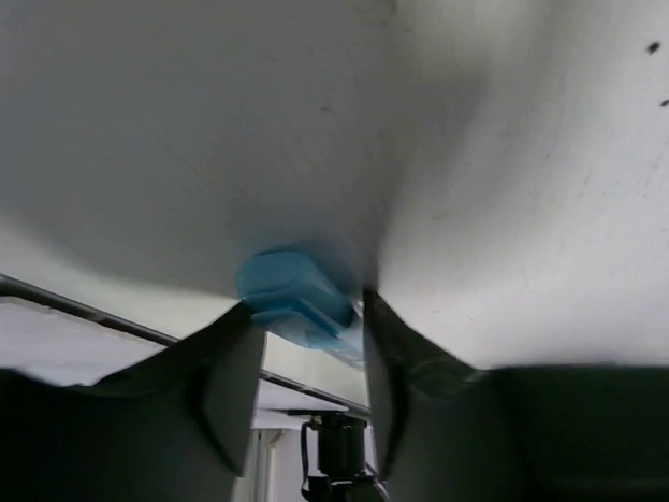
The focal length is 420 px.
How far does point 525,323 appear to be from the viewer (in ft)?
0.58

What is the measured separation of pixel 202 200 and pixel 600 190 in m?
0.09

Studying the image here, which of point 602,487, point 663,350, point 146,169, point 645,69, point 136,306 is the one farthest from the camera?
point 663,350

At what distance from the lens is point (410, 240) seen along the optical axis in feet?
0.36

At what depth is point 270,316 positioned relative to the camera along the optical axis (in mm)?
123

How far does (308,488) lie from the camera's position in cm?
51.3

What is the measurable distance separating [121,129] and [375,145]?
1.73 inches

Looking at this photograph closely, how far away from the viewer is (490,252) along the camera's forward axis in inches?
4.53

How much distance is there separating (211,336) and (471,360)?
0.630 ft

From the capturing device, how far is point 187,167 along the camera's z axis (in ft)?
0.26

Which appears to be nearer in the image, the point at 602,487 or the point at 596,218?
the point at 602,487

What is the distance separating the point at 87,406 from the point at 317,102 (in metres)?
0.05

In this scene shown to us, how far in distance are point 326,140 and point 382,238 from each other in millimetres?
39

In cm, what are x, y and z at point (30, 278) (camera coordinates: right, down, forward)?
(-9.7, 0.9, 13.2)

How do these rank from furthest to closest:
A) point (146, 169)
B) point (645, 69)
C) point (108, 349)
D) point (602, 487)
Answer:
point (108, 349)
point (146, 169)
point (645, 69)
point (602, 487)

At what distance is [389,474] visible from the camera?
3.05 inches

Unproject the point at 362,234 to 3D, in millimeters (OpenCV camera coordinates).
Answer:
(7, -4, 106)

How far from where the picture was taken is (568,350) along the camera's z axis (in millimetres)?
228

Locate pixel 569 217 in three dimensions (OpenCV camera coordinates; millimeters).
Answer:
(55, -8, 99)

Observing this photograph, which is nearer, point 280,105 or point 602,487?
point 602,487

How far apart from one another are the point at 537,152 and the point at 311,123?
4.2 cm

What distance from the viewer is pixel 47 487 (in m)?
0.04
